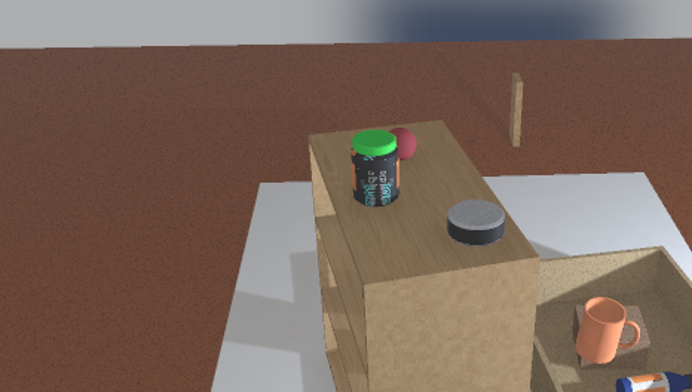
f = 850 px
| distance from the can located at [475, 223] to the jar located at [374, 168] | 0.6 feet |
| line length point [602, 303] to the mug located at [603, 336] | 0.3 feet |
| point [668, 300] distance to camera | 6.1 feet |
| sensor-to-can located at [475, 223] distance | 3.9 feet |
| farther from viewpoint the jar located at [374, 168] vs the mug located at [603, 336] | the mug |
